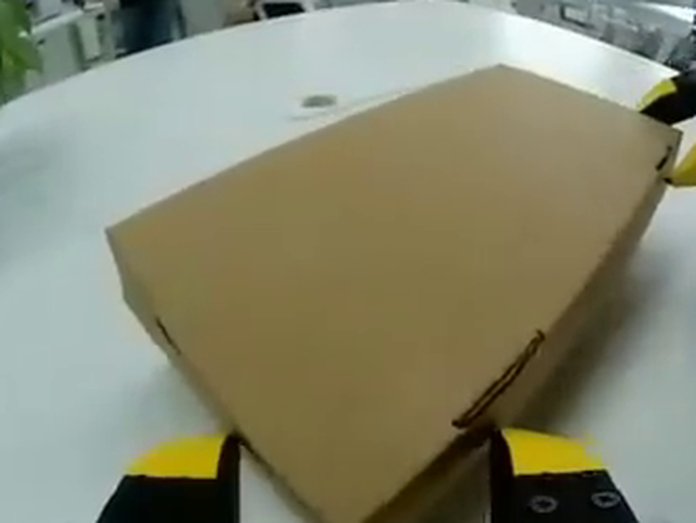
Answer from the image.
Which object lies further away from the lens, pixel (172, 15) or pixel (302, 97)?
pixel (172, 15)
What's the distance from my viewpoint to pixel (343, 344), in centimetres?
11.6 cm
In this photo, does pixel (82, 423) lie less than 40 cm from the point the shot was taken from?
yes
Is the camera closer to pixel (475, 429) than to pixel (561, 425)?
yes
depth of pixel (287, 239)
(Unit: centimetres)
14.6 cm
